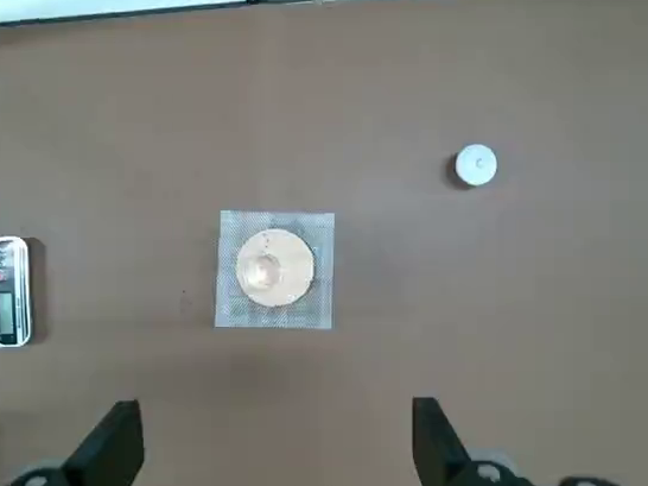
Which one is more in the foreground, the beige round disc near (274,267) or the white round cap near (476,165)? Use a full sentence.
Between the beige round disc near (274,267) and the white round cap near (476,165), the one more in the foreground is the beige round disc.

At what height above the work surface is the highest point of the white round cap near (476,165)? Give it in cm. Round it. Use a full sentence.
The top of the white round cap near (476,165) is 3 cm above the work surface.

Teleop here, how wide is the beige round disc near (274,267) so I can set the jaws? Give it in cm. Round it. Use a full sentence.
Measured across, the beige round disc near (274,267) comes to 8 cm.

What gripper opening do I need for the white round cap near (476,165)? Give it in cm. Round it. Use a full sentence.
The white round cap near (476,165) is roughly 5 cm across.

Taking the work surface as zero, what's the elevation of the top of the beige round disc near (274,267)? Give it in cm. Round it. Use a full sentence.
The top of the beige round disc near (274,267) is 13 cm above the work surface.

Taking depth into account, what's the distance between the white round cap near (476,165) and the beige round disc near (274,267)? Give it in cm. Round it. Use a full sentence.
As the crow flies, the white round cap near (476,165) to the beige round disc near (274,267) is 30 cm.

